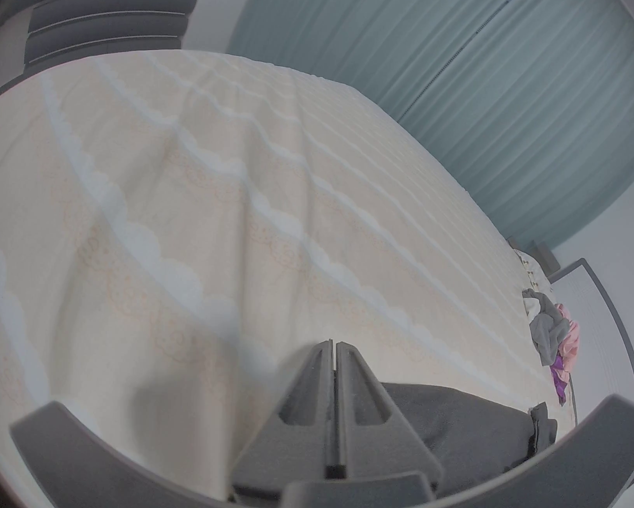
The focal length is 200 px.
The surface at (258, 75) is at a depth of 0.300 m.
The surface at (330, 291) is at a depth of 0.130 m.
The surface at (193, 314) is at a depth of 0.083 m.
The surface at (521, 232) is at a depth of 1.149 m.
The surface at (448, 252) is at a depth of 0.269 m.
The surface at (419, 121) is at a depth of 1.075 m.
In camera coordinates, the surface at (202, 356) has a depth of 0.076 m.
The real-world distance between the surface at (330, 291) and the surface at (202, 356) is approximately 0.081 m.
